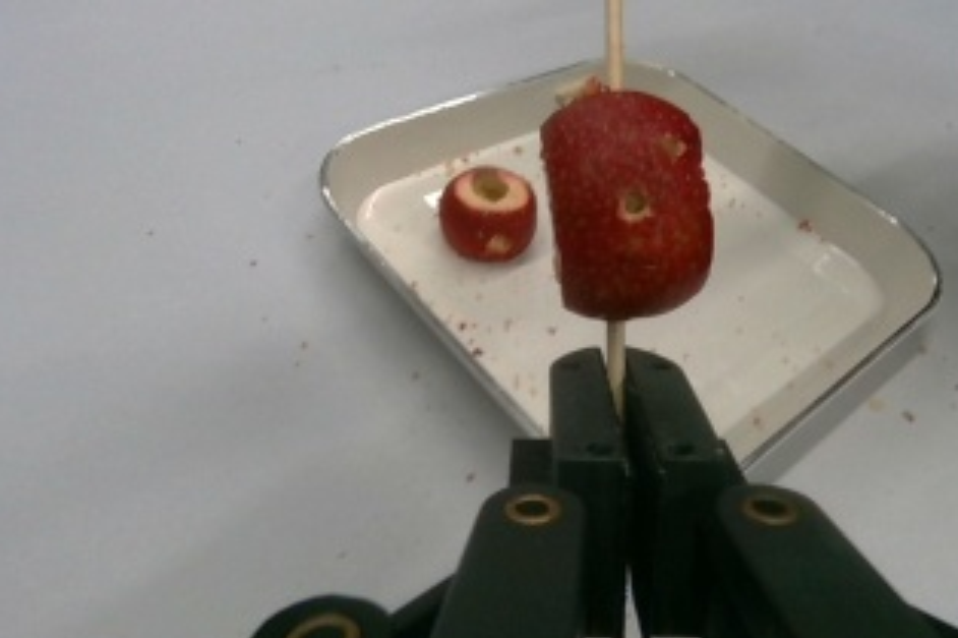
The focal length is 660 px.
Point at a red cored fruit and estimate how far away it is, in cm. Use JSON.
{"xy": [489, 196], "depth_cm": 19.8}
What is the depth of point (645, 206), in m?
0.07
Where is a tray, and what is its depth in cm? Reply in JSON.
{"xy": [822, 291], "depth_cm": 21.3}
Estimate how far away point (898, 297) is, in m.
0.21
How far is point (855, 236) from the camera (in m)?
0.22
